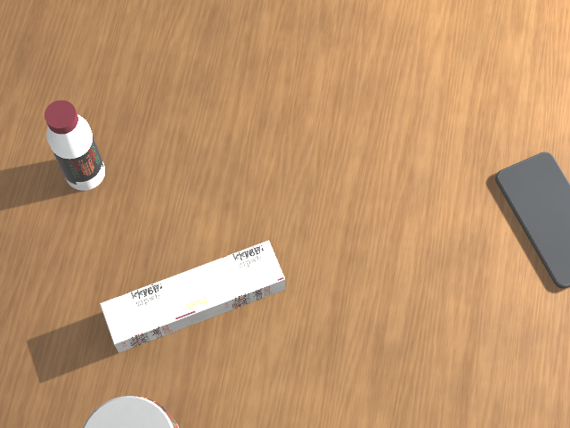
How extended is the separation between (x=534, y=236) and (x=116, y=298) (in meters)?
0.436

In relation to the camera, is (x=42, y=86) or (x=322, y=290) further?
(x=42, y=86)

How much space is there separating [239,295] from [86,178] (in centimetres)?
20.7

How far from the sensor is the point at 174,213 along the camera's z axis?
1111mm

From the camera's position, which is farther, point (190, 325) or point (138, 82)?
point (138, 82)

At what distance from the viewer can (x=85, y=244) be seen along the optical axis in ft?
3.601

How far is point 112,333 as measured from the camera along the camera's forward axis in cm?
102.6

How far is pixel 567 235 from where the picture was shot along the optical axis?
3.595 feet

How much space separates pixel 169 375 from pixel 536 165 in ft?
1.468

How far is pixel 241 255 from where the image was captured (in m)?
1.056

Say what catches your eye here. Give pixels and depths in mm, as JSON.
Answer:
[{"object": "box", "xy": [192, 296], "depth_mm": 1040}]

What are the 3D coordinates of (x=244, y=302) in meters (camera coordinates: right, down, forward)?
(-0.041, 0.090, 1.066)

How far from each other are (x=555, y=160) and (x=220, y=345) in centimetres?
40.9

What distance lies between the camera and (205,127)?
3.766 feet

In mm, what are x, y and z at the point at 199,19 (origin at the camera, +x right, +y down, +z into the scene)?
(-97, -222, 1197)

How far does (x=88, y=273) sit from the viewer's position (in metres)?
1.086

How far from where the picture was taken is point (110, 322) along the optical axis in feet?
3.378

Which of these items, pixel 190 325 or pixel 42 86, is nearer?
pixel 190 325
